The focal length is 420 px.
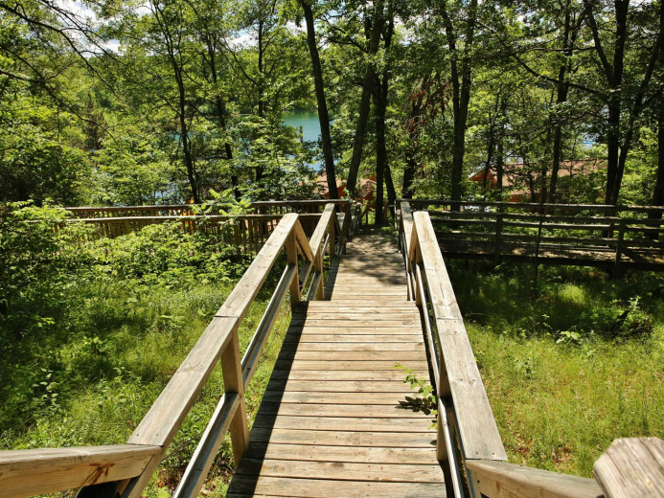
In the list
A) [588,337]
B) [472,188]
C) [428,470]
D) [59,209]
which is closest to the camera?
[428,470]

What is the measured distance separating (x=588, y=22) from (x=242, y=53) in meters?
13.6

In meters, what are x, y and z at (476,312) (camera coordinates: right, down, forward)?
(2.54, 1.11, 7.34)

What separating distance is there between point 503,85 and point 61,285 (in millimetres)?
14766

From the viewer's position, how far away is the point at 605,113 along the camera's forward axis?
9951mm

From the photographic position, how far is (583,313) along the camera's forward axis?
693cm

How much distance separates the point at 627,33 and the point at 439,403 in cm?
1110

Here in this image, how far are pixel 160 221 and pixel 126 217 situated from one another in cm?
84

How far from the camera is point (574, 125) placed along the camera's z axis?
982 centimetres

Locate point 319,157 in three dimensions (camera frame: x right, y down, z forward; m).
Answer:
(-0.44, -3.34, 15.54)

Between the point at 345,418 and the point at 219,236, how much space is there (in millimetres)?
7439

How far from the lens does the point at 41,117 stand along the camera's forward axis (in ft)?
40.4

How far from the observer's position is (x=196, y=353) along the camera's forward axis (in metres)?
2.19

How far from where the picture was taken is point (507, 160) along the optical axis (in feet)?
60.4

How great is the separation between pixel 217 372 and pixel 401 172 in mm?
18612

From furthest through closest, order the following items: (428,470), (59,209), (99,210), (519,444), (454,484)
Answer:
(99,210), (59,209), (519,444), (428,470), (454,484)

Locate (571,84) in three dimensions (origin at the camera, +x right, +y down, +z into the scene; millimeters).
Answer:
(5988, -4105, 10401)

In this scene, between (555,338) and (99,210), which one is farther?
(99,210)

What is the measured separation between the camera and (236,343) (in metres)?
2.60

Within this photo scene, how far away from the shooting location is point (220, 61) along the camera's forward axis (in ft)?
63.0

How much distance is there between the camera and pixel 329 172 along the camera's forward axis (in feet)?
43.8

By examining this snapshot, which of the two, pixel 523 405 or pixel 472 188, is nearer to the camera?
pixel 523 405
